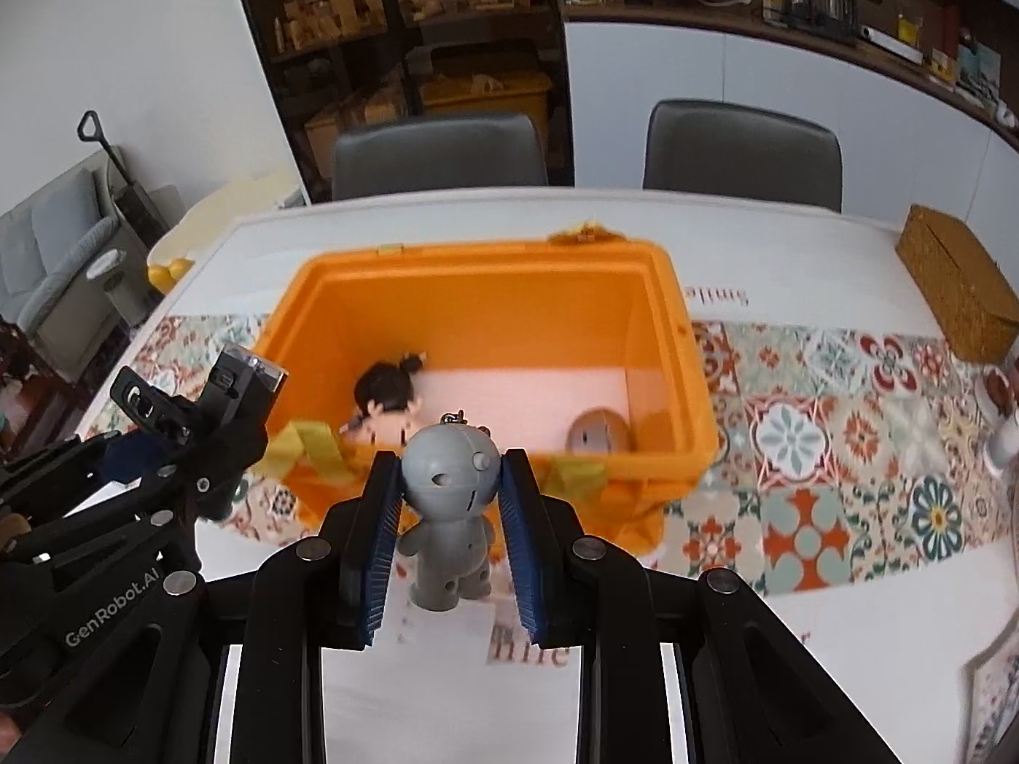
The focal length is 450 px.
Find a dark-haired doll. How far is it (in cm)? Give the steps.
Pixel: (388, 402)
Endpoints: (355, 400), (420, 400)
Apparent size = 420 - 355 = 65 px
True size ≈ 6.0 cm
Distance = focal length * true size / apparent size = 450 * 6.0 / 65 = 41.5 cm
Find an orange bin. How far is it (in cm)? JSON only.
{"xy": [488, 306], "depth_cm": 36.6}
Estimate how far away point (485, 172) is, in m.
0.698
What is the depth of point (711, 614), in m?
0.054
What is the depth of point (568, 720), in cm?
21.8
